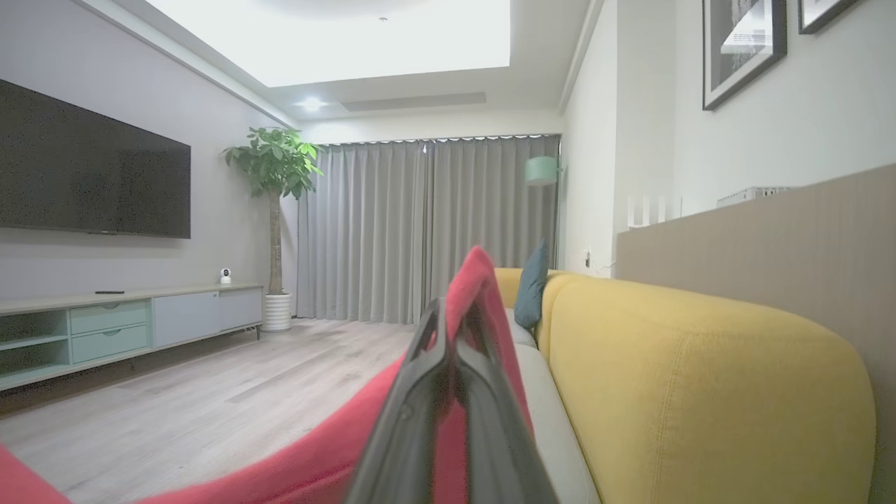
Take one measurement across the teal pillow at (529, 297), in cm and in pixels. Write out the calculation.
Real size ≈ 44.8 cm
Opposite edges: (525, 327), (536, 247)
Apparent size = √((536 - 525)² + (327 - 247)²) = 81 px
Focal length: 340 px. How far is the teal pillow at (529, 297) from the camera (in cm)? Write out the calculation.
Depth = focal length · real size / apparent size = 340 · 44.8 / 81 = 188.0 cm
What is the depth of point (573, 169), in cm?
287.0
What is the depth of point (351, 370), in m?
2.242
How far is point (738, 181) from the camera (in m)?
1.161
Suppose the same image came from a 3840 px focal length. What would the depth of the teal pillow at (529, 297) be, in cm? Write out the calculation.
Depth = focal length · real size / apparent size = 3840 · 44.8 / 81 = 2123.9 cm
